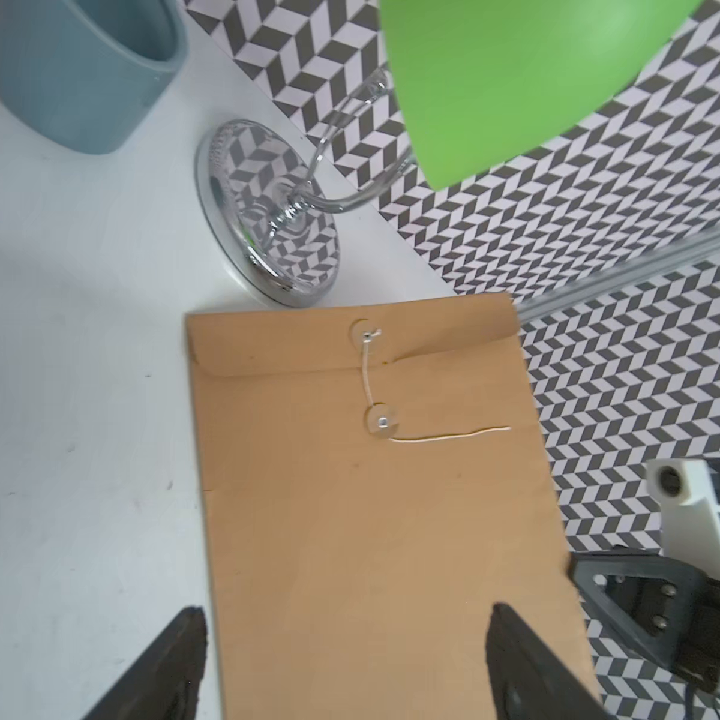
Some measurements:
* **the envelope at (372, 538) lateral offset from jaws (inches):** right 1.4
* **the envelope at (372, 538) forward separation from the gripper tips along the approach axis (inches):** 5.0
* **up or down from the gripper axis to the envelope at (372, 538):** down
